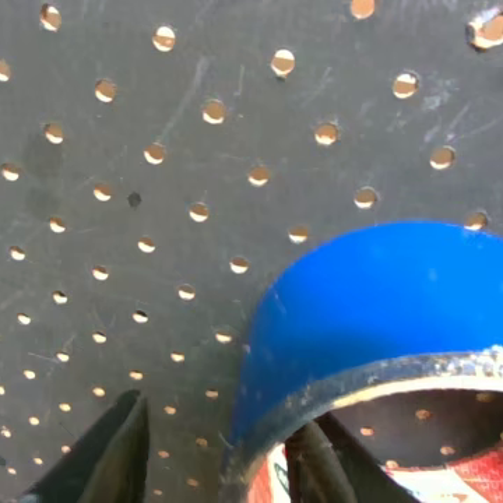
Left or right: where is the pegboard at x=52, y=210 relative to the jaws?

Left

What planar nudge makes the fingers point straight at the blue tape roll at x=414, y=299?

Right 1.3 inches / up 1.2 inches

In this picture, how far from the camera is the pegboard at x=52, y=210?

4.8 inches

From the camera, how far is the blue tape roll at x=414, y=299?

3.0 inches

